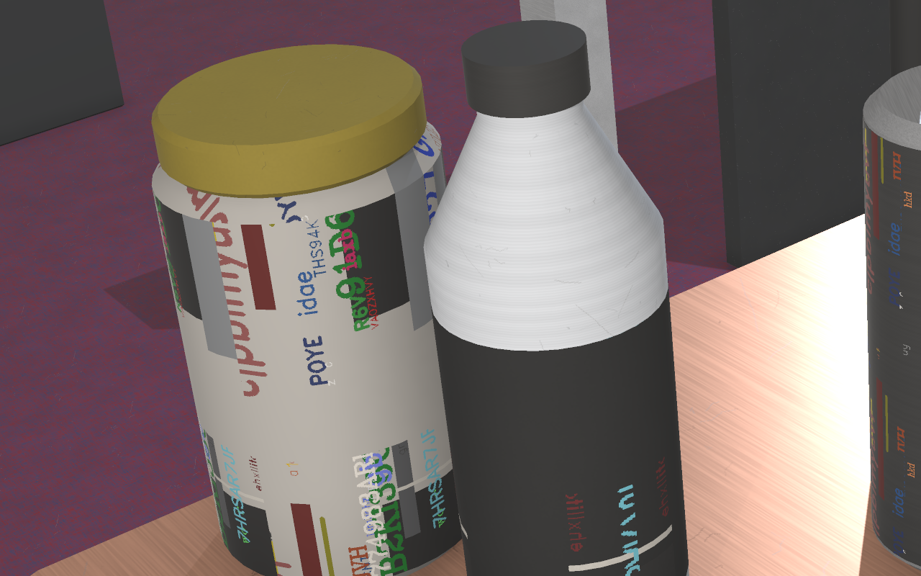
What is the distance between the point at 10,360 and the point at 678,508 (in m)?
2.32

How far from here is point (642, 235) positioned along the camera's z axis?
0.49 metres

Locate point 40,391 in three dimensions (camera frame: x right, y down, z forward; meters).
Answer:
(-0.549, 0.135, 2.675)

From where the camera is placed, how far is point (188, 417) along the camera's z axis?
2570mm

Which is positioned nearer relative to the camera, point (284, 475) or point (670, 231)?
point (284, 475)

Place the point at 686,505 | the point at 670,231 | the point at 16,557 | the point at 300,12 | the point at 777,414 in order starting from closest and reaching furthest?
the point at 686,505 < the point at 777,414 < the point at 16,557 < the point at 670,231 < the point at 300,12

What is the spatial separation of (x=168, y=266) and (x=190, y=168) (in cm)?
4.2

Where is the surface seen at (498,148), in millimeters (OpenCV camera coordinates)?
(9, -33, 487)

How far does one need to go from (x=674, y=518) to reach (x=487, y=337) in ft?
0.26

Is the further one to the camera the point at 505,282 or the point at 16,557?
the point at 16,557

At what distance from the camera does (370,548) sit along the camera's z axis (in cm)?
57.2

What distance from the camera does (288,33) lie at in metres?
3.78

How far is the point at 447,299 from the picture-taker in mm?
500

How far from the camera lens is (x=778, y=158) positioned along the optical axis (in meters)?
2.71

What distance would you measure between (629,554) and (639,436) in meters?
0.03

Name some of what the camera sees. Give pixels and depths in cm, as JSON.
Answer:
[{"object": "jar", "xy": [311, 306], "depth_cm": 53.6}]

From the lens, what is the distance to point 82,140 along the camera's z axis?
343.1 centimetres

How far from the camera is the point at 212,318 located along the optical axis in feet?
1.80
